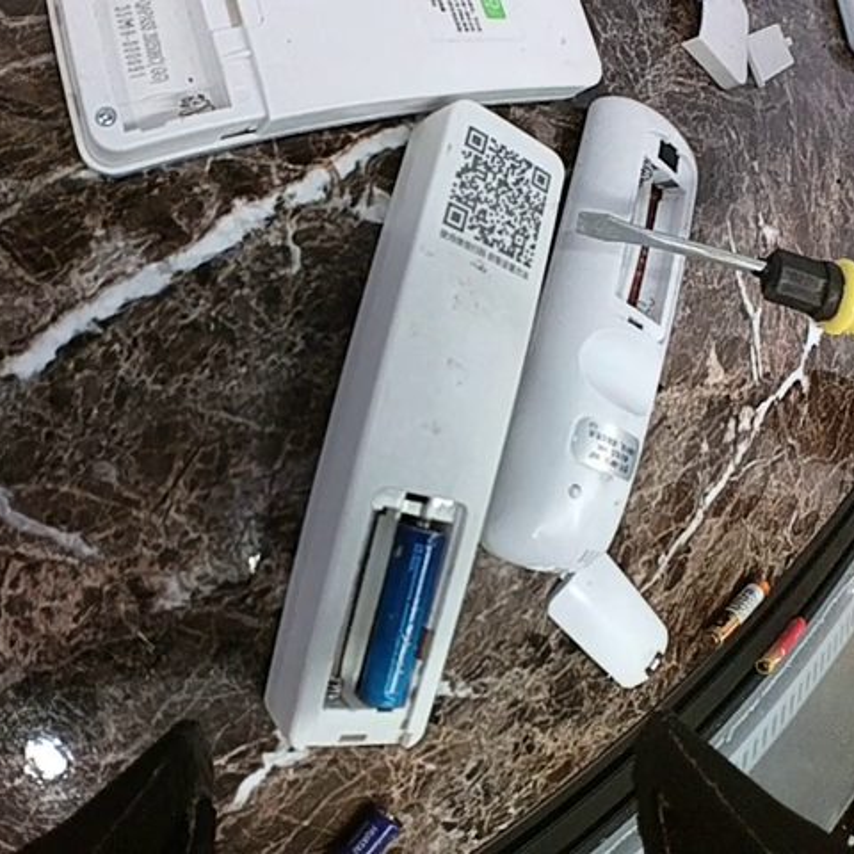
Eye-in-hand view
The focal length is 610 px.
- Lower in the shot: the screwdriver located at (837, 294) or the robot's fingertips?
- The robot's fingertips
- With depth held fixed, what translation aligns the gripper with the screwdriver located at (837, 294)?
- 9.7 centimeters to the right, then 6.8 centimeters up
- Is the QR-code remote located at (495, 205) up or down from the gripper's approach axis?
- Up
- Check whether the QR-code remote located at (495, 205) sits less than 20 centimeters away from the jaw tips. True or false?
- True
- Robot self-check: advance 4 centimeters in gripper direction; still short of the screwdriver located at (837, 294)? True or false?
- True
